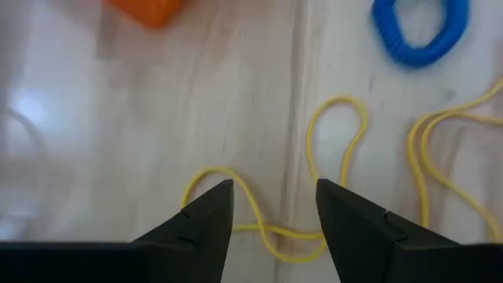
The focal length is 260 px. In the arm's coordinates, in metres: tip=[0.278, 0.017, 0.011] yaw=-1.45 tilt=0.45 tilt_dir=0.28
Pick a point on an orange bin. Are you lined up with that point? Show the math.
Orange bin: at (152, 12)
Going straight down, the gripper lands at: (277, 185)
Error right in the picture ≈ -0.062 m
Error up in the picture ≈ 0.088 m
Picture right, in the arm's axes = (cos(yaw), sin(yaw)) = (cos(-1.45), sin(-1.45)) = (0.121, -0.993)
Picture up, in the arm's axes = (-sin(yaw), cos(yaw)) = (0.993, 0.121)
Move = error right · picture right + error up · picture up = -0.062 · (0.121, -0.993) + 0.088 · (0.993, 0.121) = (0.080, 0.072) m
Target = tip + move = (0.278, 0.017) + (0.080, 0.072) = (0.358, 0.089) m
Distance to move = √(0.080² + 0.072²) = 0.108 m
Lined up (within 0.02 m)? 0.108 ≥ 0.02, so no
